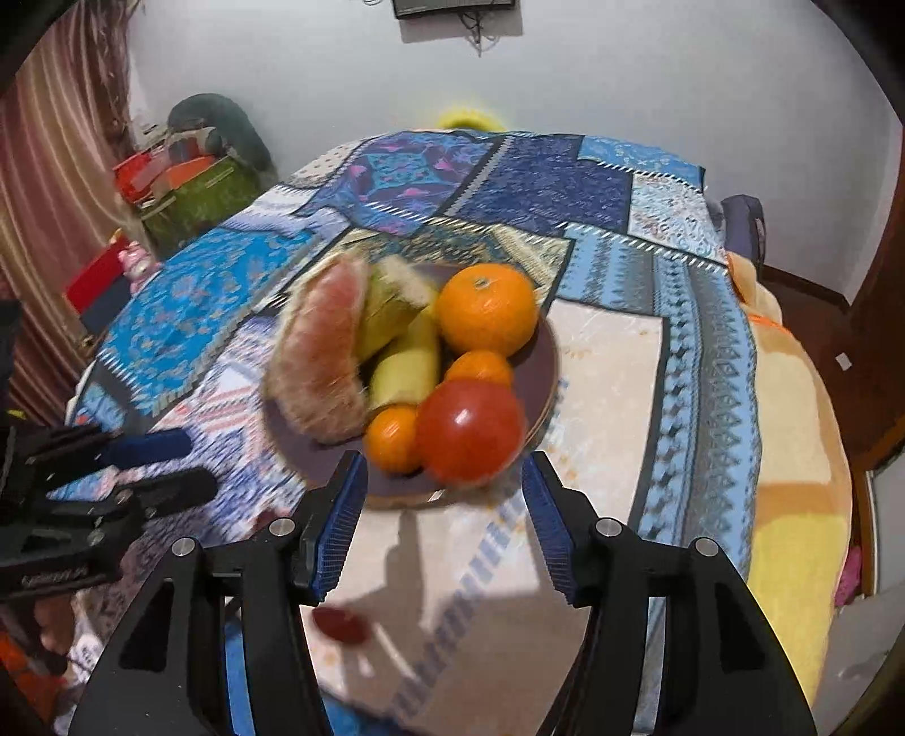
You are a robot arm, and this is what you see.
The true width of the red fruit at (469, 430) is 4.7 cm.
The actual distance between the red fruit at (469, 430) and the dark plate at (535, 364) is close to 8.4 cm.
